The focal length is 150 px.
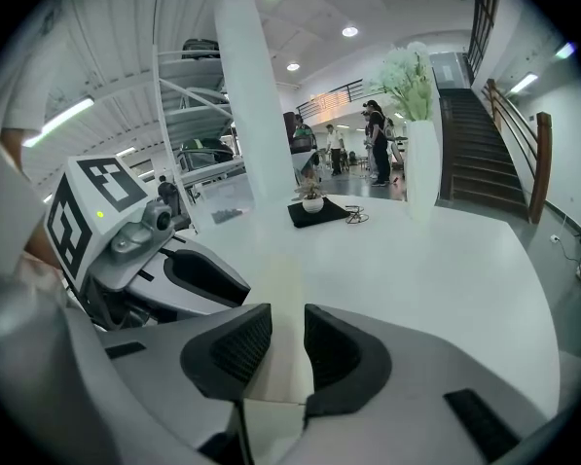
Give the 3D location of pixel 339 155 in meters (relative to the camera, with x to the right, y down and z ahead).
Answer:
(1.598, -2.537, 4.384)

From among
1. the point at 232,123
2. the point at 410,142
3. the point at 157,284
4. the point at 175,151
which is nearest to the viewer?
the point at 157,284

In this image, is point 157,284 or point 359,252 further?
point 359,252

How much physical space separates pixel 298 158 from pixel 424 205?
4.863 feet

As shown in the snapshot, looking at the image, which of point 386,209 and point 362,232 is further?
point 386,209

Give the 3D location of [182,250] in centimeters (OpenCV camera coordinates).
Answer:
(-10.7, 1.8, 12.6)

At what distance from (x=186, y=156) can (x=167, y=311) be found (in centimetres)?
110.5

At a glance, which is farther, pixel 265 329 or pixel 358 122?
pixel 358 122

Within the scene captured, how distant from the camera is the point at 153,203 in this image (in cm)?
10.4

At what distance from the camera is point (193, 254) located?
0.434ft

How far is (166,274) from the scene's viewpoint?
0.09 m

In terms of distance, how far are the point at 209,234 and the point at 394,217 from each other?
21.46 inches

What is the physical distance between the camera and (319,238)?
29.7 centimetres

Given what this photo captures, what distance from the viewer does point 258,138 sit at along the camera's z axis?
0.79 m

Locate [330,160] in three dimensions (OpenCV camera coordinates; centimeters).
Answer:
(131.1, -234.7, 447.2)

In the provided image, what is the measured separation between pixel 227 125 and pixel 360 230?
153.7 cm

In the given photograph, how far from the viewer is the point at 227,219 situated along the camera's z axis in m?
1.09

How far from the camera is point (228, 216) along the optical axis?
3.588 ft

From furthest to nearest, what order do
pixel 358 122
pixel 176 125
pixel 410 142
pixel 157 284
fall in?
pixel 358 122
pixel 176 125
pixel 410 142
pixel 157 284

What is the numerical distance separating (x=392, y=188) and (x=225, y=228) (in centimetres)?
288.1

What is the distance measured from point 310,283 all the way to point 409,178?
0.30m

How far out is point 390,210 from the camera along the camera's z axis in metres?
0.34

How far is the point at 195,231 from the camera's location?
89.4 centimetres
